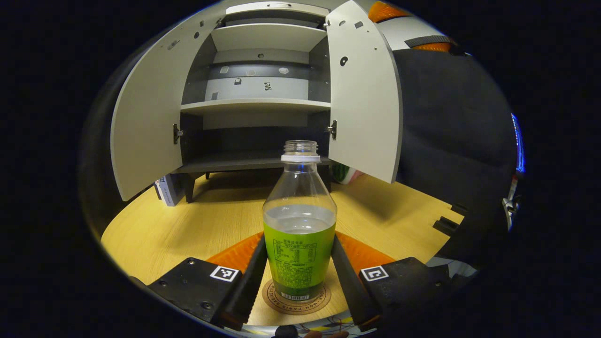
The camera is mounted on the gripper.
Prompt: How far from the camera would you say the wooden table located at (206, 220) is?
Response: Looks like 302 millimeters.

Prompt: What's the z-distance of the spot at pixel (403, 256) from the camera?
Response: The spot at pixel (403, 256) sits about 200 millimeters away.

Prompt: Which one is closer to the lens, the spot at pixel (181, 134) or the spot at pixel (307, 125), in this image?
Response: The spot at pixel (181, 134), it seems.

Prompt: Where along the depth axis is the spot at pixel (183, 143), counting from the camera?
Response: Maybe 336 millimeters.

